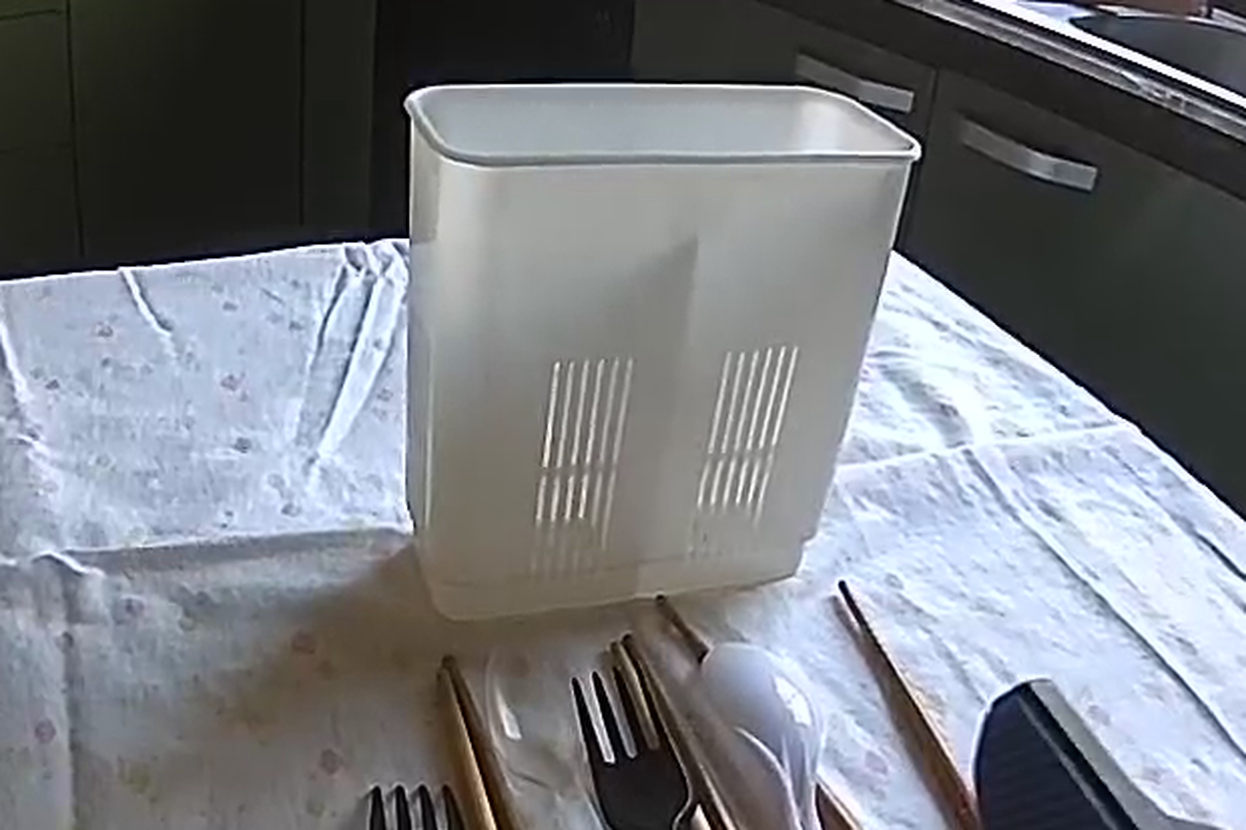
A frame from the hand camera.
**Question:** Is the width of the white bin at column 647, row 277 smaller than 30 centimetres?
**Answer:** Yes.

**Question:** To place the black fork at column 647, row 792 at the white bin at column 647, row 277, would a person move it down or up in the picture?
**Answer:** Up.

